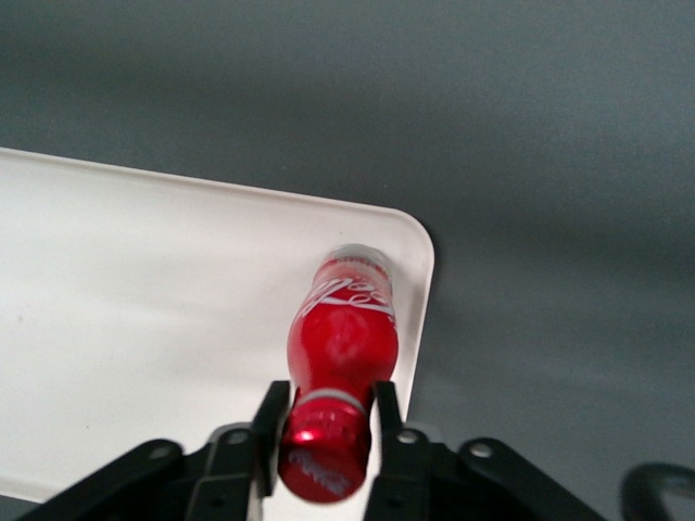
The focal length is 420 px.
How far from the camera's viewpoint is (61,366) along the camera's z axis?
32.7cm

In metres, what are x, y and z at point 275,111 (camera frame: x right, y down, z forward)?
(-0.057, -0.110, 0.306)

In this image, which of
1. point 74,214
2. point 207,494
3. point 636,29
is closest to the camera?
point 207,494

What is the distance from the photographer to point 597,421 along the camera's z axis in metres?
0.306

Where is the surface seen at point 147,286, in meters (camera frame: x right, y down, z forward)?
(-0.157, 0.019, 0.319)

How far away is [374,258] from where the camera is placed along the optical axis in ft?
0.914

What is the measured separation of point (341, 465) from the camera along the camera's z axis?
0.119m

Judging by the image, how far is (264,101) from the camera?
1.002 ft

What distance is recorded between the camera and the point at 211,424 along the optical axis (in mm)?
323

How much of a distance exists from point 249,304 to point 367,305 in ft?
0.517

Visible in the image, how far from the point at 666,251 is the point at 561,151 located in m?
0.103

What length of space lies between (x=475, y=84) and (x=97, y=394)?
1.217 feet

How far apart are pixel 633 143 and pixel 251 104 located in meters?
0.275

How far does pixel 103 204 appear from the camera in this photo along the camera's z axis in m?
0.317

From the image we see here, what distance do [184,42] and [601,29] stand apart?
0.298 meters

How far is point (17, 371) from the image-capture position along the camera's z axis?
0.329 m

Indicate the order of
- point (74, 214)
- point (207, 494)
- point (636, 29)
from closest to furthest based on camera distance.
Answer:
point (207, 494)
point (636, 29)
point (74, 214)

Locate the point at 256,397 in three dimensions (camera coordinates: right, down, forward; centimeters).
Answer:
(-7.3, 10.5, 31.9)

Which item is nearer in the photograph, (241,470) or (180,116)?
(241,470)

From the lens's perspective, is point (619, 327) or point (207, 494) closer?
point (207, 494)

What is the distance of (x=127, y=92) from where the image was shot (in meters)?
0.311

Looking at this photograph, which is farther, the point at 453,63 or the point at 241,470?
the point at 453,63

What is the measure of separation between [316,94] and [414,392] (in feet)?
0.758
